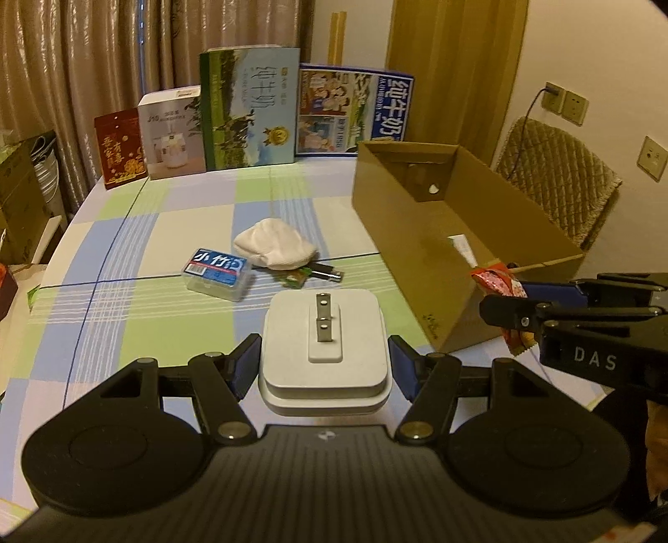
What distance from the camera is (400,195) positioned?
38.1 centimetres

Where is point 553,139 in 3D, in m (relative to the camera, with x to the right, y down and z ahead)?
(0.674, -0.373, 0.686)

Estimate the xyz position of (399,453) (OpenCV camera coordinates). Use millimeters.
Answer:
(15, 38, 53)

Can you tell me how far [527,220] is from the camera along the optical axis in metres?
0.41

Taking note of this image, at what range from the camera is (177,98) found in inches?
20.09

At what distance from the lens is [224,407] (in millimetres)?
69

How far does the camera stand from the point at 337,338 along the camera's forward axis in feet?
0.44

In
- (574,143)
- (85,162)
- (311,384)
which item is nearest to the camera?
(311,384)

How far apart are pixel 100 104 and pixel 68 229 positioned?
3.760 ft

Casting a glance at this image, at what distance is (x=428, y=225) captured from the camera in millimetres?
328

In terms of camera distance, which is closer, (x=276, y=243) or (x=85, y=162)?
(x=276, y=243)

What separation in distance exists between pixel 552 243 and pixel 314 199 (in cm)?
42.6

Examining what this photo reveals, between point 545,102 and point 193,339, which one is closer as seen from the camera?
point 193,339

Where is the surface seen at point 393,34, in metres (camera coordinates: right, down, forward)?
(0.173, -0.599, 0.635)

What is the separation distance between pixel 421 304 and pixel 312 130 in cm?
51.0

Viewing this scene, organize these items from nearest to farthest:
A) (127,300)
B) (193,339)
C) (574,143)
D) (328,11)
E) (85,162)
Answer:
1. (193,339)
2. (127,300)
3. (574,143)
4. (328,11)
5. (85,162)

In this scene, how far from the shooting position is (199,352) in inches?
12.84

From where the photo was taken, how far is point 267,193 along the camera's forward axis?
0.59 m

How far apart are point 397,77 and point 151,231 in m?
0.62

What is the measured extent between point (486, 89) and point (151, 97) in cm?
96.6

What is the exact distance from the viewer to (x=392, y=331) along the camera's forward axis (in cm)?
37.3

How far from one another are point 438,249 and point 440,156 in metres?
0.31

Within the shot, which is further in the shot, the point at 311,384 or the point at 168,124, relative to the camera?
the point at 168,124
